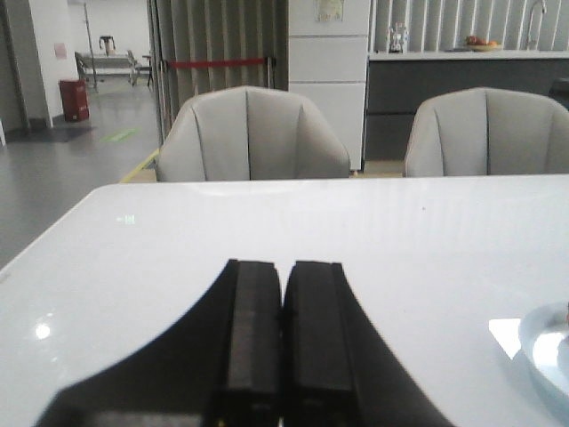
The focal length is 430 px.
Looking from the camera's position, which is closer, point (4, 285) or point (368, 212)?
point (4, 285)

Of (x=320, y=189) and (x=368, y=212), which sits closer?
(x=368, y=212)

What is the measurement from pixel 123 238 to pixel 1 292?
6.77 inches

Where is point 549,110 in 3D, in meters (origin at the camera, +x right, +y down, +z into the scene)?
(0.649, -0.204, 1.078)

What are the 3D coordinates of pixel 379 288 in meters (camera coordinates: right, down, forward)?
(0.111, 0.112, 0.518)

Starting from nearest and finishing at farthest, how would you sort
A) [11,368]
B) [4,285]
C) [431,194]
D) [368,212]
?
[11,368] < [4,285] < [368,212] < [431,194]

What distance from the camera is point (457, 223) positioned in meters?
0.70

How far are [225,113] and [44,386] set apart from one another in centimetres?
88.2

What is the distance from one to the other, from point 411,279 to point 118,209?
51.3cm

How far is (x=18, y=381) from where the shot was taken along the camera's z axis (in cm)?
38.4

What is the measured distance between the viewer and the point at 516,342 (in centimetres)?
42.4

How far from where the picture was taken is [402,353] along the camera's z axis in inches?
16.22

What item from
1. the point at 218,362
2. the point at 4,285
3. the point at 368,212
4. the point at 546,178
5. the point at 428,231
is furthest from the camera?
the point at 546,178

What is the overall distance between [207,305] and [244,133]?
3.680 feet

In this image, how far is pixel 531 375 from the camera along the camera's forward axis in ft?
1.25

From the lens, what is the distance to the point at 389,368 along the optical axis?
7.8cm

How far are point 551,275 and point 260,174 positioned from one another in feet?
2.57

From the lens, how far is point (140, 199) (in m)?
0.82

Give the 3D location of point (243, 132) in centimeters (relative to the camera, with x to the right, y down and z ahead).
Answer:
(-11.5, -16.7, 119.5)

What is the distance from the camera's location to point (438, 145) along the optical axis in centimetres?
108.9

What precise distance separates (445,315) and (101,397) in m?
0.46

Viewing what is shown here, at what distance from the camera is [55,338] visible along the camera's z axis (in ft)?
1.45

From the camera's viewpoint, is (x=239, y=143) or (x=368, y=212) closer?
(x=368, y=212)
